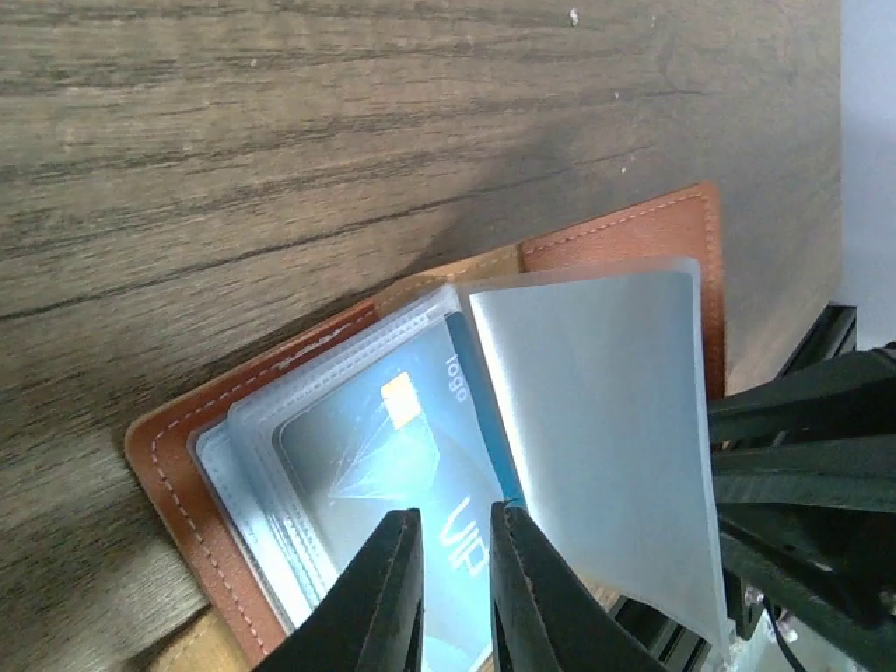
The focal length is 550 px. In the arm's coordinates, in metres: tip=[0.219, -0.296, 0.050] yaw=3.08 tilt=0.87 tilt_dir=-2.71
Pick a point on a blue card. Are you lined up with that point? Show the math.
Blue card: at (367, 469)
Going straight down, the gripper lands at: (357, 501)
Offset right in the image ≈ 0.003 m
Offset up in the image ≈ 0.006 m
Image right, in the arm's axes = (cos(yaw), sin(yaw)) = (cos(3.08), sin(3.08)) = (-0.998, 0.062)
Image up, in the arm's axes = (-sin(yaw), cos(yaw)) = (-0.062, -0.998)
Move = offset right · image right + offset up · image up = 0.003 · (-0.998, 0.062) + 0.006 · (-0.062, -0.998) = (-0.003, -0.006) m
Target = tip + move = (0.219, -0.296) + (-0.003, -0.006) = (0.216, -0.302) m
Distance to move = √((-0.003)² + (-0.006)²) = 0.007 m
Lined up (within 0.02 m)? 0.007 < 0.02, so yes
